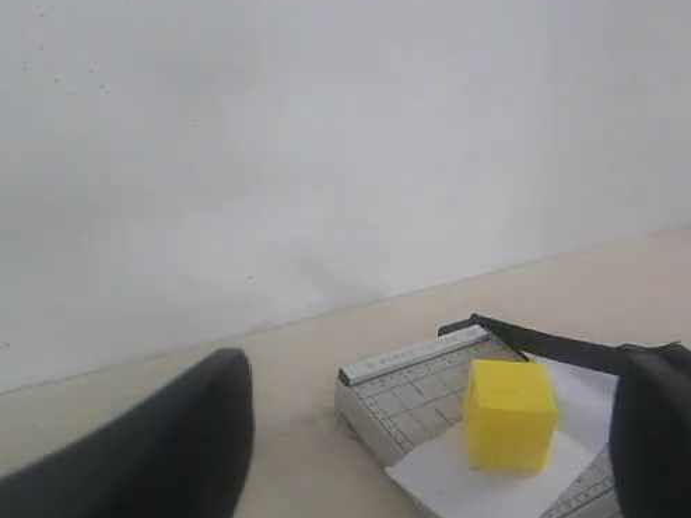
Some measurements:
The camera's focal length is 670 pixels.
- sideways move needed to align with the cube at (509, 413) (m)?
- 0.061 metres right
- Gripper-frame vertical error to the cube at (509, 413) (m)?
- 0.231 metres down
- How far is it, along the gripper's heading, from the fingertips to the paper at (491, 506) (m)?
- 0.300 metres
- alignment move for the paper at (491, 506) (m)?
- 0.045 metres right and 0.289 metres down
- how far forward along the tool axis is the cube at (509, 413) relative to the finger tips
Report lengths in m.
- 0.333 metres
